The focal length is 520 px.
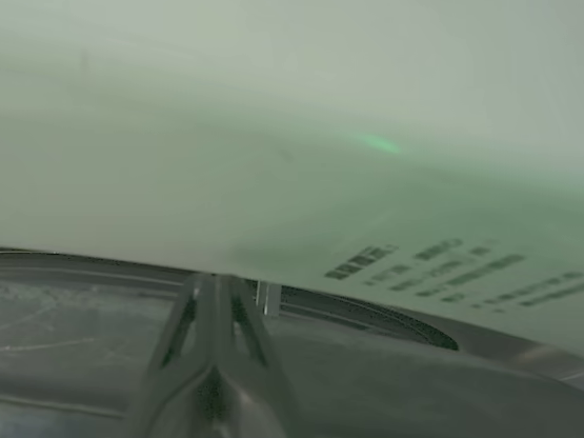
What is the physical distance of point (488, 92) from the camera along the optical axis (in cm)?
10.0

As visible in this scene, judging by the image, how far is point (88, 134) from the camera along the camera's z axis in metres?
0.086

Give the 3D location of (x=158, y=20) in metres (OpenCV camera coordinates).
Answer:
(-0.021, -0.031, 0.080)

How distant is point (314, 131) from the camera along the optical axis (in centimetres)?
9.0

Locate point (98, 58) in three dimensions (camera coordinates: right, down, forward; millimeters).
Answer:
(-30, -25, 78)

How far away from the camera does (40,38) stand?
0.075m

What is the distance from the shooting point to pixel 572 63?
10.9 centimetres

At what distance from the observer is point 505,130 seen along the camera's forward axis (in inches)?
3.89

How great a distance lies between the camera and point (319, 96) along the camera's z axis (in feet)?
0.288

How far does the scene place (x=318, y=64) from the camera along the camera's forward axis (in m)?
0.089

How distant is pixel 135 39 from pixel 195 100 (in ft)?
0.043

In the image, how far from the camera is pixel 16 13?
0.073 meters

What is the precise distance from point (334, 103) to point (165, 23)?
0.099 ft

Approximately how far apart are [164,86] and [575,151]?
7.4 centimetres

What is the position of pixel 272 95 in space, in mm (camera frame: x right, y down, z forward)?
(-4, -20, 86)

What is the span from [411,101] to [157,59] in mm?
43
